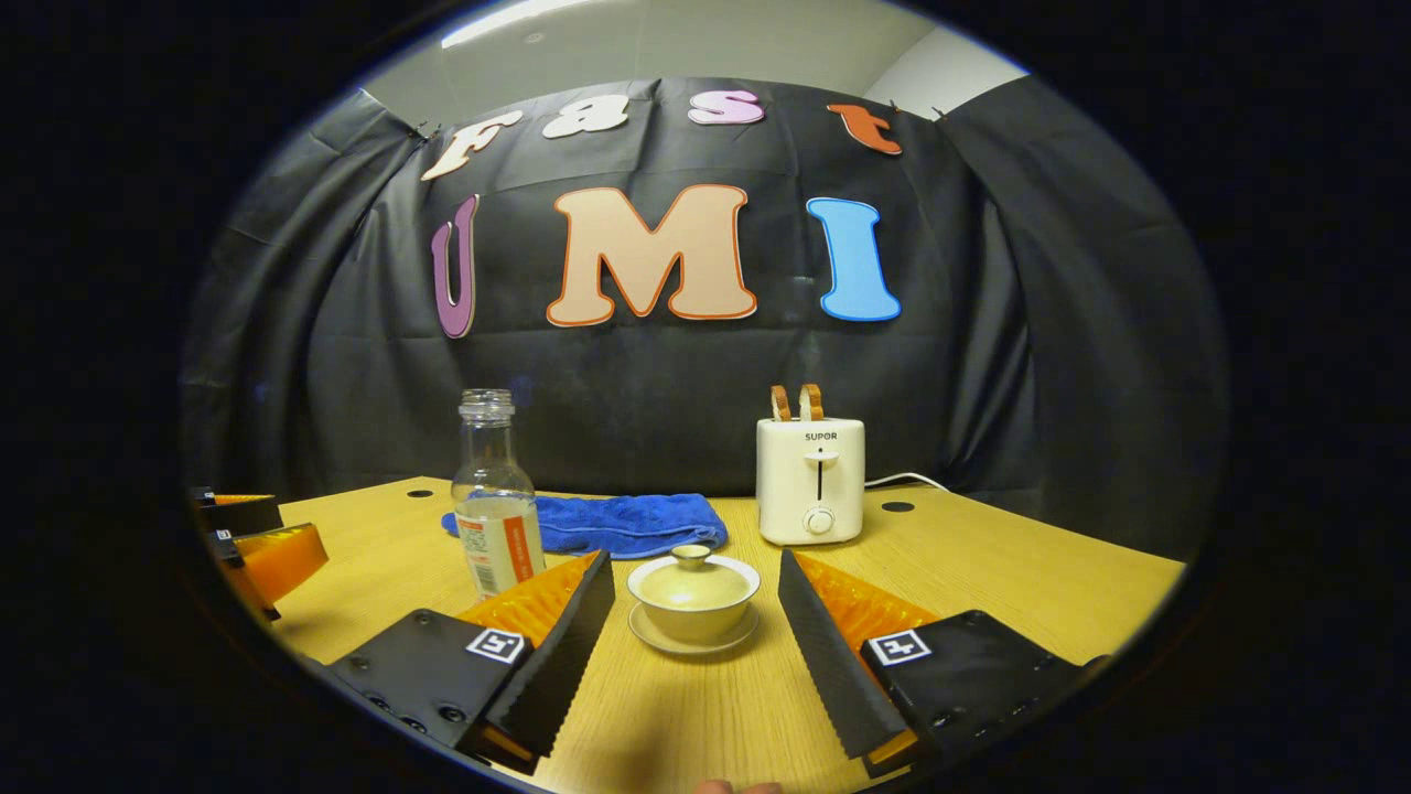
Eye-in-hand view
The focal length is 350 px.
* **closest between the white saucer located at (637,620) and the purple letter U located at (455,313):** The white saucer.
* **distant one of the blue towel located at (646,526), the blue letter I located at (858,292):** The blue letter I.
